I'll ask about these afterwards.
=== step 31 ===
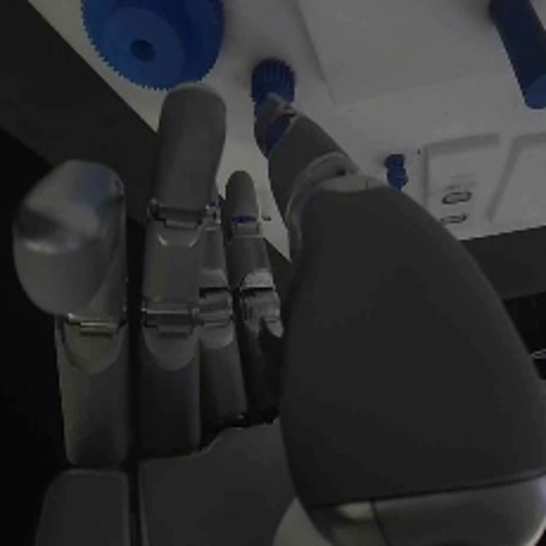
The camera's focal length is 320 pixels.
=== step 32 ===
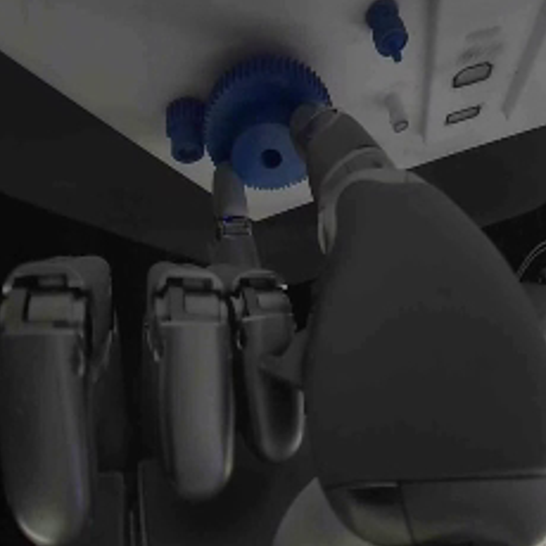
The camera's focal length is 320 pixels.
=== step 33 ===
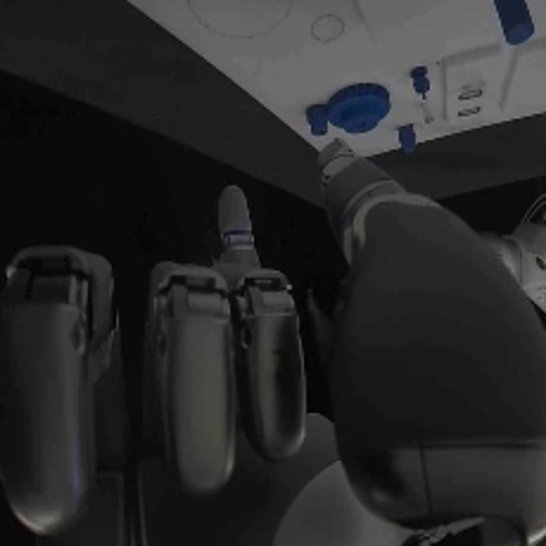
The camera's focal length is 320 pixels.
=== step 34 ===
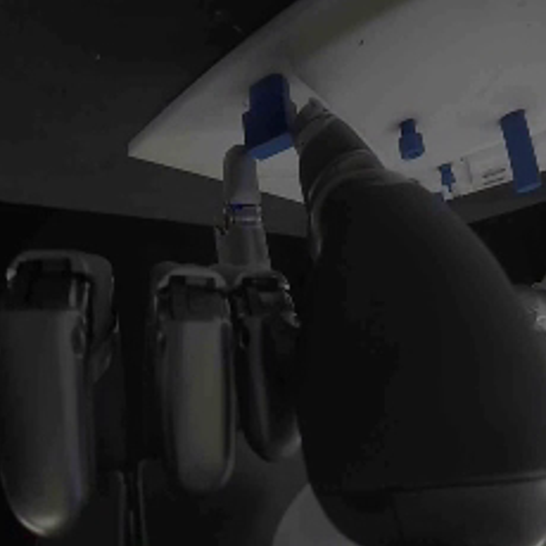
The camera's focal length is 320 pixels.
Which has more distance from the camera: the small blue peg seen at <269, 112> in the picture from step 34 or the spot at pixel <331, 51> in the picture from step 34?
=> small blue peg seen at <269, 112> in the picture from step 34
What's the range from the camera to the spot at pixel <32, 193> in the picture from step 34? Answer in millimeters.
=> 201
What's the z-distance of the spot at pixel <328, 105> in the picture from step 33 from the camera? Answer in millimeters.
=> 274
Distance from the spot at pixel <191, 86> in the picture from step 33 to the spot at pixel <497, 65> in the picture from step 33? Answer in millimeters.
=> 264
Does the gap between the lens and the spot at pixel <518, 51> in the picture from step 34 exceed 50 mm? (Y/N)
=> Y.
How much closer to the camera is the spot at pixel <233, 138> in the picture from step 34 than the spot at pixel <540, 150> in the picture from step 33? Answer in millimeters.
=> 247
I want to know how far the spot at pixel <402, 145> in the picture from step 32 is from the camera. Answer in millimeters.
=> 218
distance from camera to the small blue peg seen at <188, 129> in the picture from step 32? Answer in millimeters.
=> 141
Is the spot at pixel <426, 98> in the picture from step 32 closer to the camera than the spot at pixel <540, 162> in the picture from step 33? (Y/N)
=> Y.
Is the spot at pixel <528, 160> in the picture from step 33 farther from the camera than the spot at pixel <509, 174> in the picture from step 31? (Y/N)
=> Y.
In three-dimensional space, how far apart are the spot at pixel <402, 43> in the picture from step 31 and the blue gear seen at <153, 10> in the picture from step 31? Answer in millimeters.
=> 99
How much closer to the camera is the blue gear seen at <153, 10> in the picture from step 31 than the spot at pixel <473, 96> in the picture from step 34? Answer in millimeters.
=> 28
